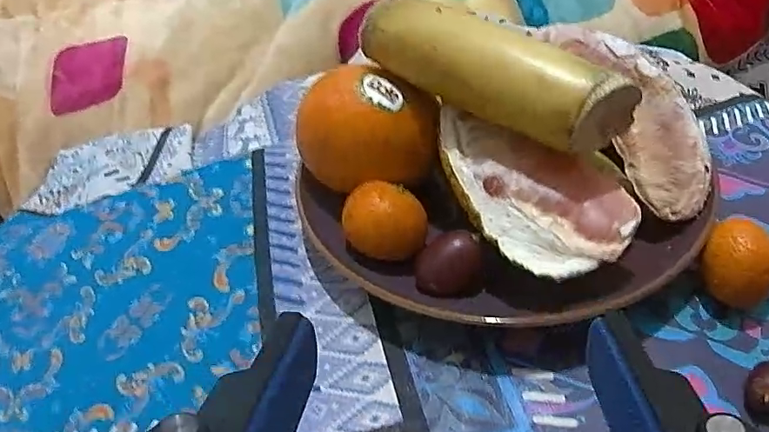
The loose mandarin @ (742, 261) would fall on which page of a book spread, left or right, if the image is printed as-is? right
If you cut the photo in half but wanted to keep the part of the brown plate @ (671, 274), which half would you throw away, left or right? left
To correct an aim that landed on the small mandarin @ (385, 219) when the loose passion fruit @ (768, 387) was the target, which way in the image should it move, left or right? right
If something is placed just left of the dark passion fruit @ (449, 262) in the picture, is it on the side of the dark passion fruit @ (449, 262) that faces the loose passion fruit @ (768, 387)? no
